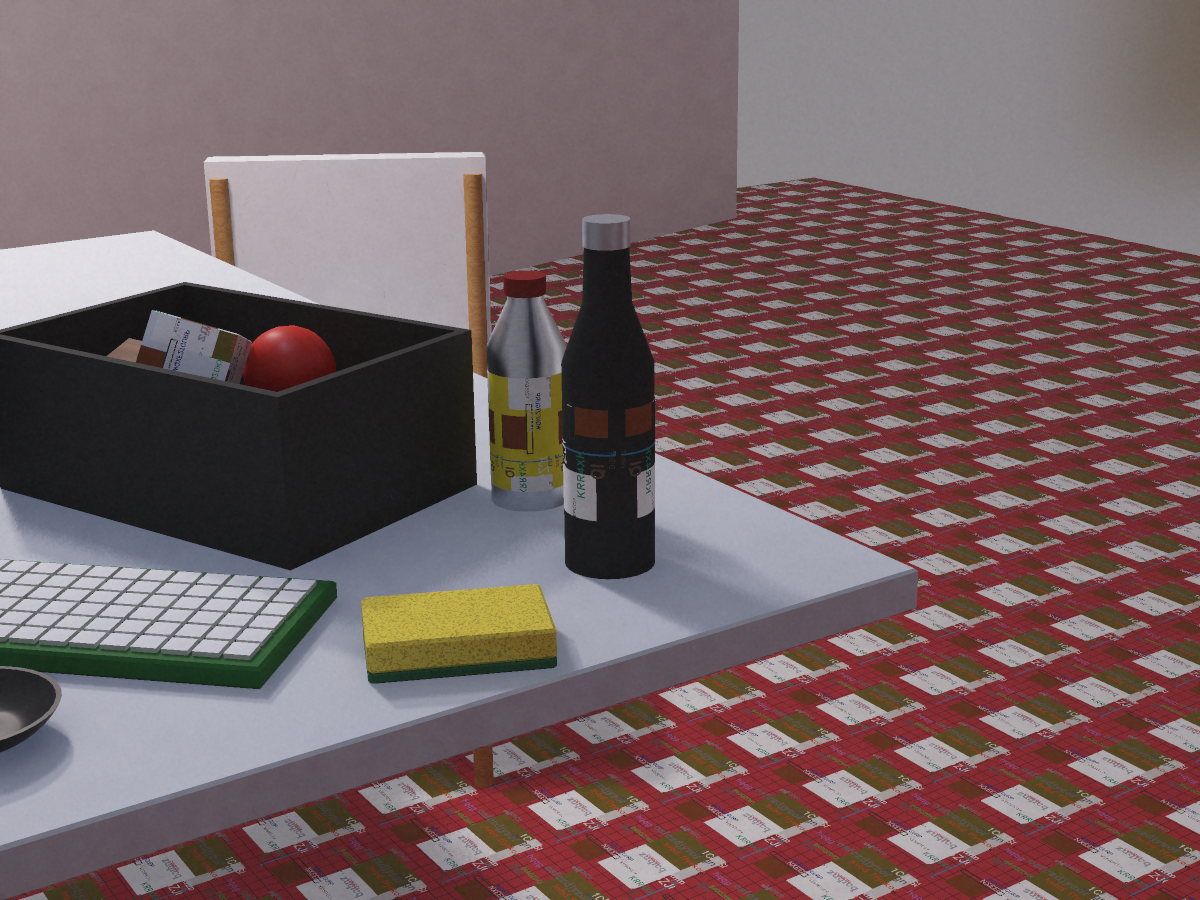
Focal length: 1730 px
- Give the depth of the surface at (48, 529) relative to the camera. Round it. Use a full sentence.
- The distance from the camera to the surface at (48, 529) comes out to 1.23 metres.
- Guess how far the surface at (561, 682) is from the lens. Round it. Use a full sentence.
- From the lens, the surface at (561, 682) is about 0.99 metres away.
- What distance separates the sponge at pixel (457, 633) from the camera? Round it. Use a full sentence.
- The distance from the camera to the sponge at pixel (457, 633) comes out to 0.99 metres.
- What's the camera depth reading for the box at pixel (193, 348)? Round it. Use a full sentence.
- From the viewpoint of this photo, the box at pixel (193, 348) is 1.23 metres away.
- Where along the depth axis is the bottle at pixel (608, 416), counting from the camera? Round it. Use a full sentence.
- Looking through the camera, the bottle at pixel (608, 416) is about 1.09 metres away.
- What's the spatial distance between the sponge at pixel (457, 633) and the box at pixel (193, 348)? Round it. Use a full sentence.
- The actual distance between the sponge at pixel (457, 633) and the box at pixel (193, 348) is close to 0.36 metres.
